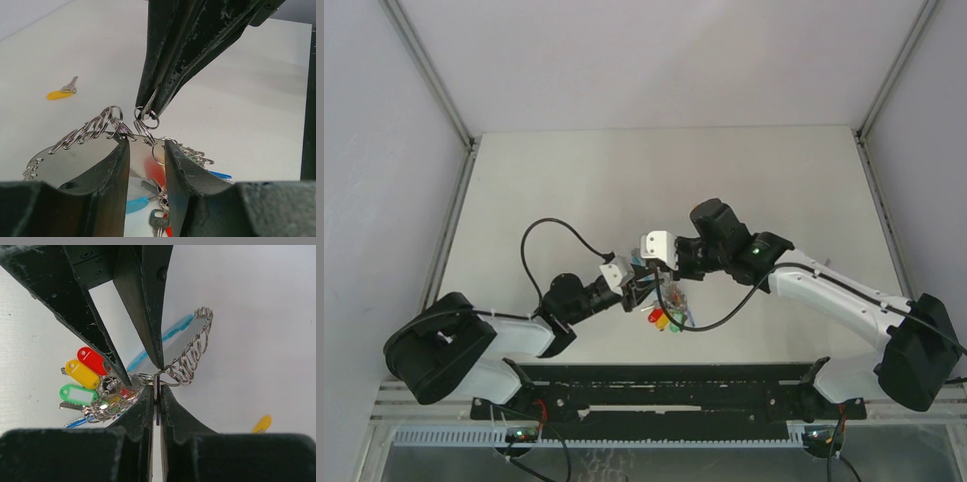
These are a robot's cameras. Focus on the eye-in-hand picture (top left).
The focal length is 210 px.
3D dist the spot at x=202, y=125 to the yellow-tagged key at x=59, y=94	25.8 cm
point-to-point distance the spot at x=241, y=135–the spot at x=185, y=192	27.3 cm
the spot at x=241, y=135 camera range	31.4 cm
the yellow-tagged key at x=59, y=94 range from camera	38.1 cm
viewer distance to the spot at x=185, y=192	6.6 cm
